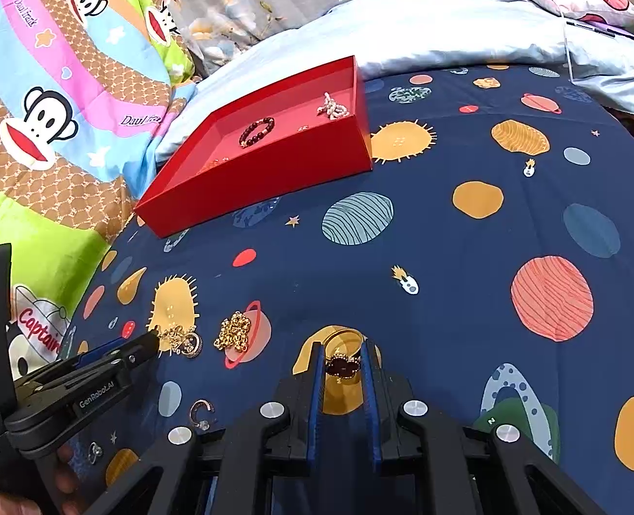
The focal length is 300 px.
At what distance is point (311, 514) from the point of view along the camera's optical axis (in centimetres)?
9.6

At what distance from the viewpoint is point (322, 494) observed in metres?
0.101

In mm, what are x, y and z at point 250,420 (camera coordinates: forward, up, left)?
(72, -44, 19)

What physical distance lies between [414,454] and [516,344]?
81 mm

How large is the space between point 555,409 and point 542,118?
253 mm

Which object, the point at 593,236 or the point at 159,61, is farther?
the point at 159,61

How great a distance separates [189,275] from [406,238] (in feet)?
0.579

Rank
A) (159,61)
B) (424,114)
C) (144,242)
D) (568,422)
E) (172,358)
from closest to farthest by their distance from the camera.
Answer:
1. (568,422)
2. (172,358)
3. (424,114)
4. (144,242)
5. (159,61)

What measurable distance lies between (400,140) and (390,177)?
0.055m

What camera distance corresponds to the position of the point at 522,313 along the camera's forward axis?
11.6 cm

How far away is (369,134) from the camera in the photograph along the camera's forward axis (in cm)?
25.7

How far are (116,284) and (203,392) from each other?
0.731 feet

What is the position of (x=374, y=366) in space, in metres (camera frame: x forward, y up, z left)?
(0.098, -0.038, -0.020)

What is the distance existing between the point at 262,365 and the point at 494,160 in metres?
0.209

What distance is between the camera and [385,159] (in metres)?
0.232

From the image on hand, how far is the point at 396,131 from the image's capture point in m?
0.255

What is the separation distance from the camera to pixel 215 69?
1.056 metres

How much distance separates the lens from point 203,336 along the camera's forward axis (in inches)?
7.45

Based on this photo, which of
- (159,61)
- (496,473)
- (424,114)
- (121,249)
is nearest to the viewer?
(496,473)

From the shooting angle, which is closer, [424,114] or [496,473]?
[496,473]

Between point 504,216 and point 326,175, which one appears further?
point 326,175

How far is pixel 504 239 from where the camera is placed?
144 mm

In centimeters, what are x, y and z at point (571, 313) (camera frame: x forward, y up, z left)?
(10.3, -2.5, -11.9)
